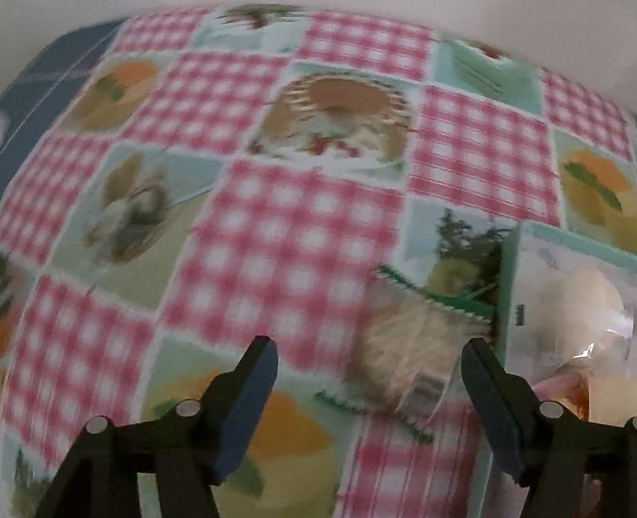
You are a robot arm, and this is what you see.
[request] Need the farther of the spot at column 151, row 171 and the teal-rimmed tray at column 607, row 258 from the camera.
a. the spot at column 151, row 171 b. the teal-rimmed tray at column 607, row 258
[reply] a. the spot at column 151, row 171
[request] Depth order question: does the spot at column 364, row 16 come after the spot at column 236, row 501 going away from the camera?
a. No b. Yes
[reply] b. Yes
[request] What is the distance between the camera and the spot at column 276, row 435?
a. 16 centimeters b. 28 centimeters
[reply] a. 16 centimeters
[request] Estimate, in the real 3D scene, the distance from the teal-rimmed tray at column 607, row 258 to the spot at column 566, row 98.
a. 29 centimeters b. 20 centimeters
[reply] b. 20 centimeters
